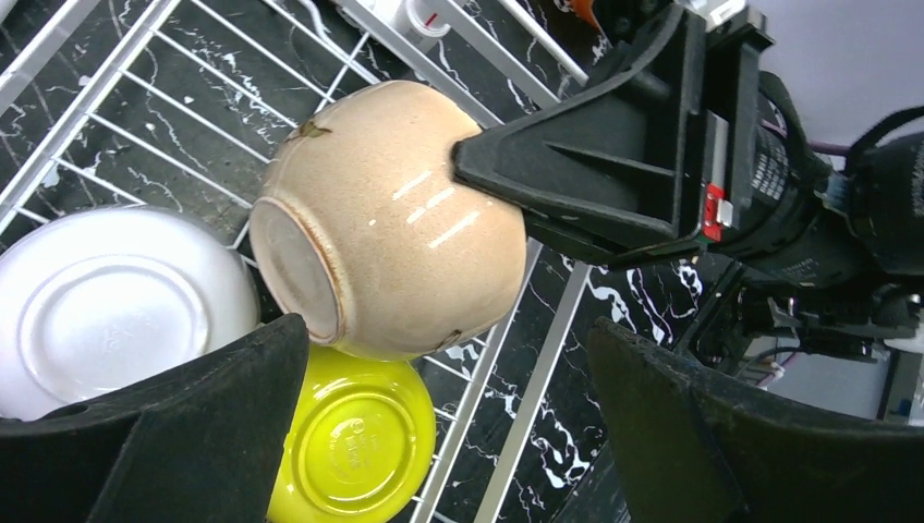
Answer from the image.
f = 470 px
<question>In this image, is the freed tan bowl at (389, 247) less than 5 centimetres from the tips of the fingers? Yes or no?</question>
<answer>Yes.</answer>
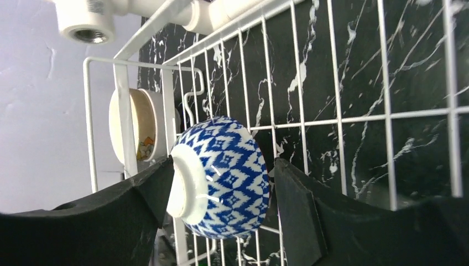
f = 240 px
<question>In this image, is the dish rack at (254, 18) less than 20 centimetres from the tips of the fingers? Yes or no?</question>
<answer>Yes.</answer>
